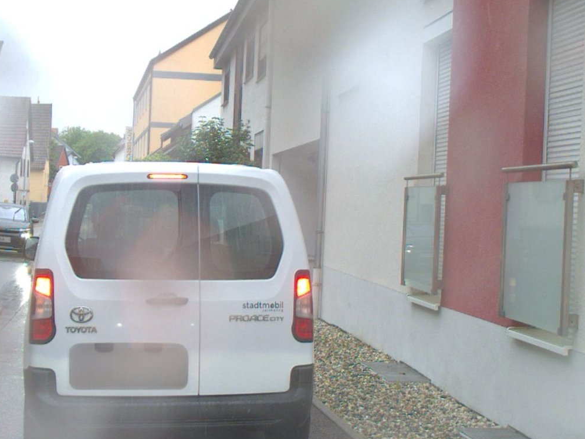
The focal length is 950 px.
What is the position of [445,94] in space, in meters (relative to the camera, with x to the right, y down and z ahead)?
(1.50, -1.18, 9.45)

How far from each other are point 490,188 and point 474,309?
3.24 ft

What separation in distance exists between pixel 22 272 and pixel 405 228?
5.55 meters

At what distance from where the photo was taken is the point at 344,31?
1332 cm

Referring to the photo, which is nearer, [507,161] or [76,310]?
[76,310]

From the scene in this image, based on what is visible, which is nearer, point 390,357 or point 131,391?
point 131,391

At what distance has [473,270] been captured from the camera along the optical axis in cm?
800

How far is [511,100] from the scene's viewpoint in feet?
24.1

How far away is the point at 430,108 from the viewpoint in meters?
9.55

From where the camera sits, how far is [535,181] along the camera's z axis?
276 inches

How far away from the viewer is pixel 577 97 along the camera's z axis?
665cm

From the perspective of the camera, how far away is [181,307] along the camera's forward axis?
5.42m

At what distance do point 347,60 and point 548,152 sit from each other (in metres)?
6.64

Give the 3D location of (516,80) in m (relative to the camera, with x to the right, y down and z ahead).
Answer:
(1.70, -1.01, 7.31)

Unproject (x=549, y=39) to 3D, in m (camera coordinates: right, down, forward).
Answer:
(1.86, -1.25, 7.00)

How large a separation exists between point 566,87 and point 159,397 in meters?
3.59

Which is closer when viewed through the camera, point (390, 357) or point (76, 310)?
point (76, 310)

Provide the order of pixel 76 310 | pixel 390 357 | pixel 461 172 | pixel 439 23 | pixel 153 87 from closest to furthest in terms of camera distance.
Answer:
pixel 76 310
pixel 461 172
pixel 439 23
pixel 390 357
pixel 153 87

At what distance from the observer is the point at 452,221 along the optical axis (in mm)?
8641

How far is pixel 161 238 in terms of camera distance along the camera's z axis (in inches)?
214

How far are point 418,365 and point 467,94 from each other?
2.64 m

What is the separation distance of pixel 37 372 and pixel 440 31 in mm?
5448

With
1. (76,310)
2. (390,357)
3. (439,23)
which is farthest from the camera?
(390,357)
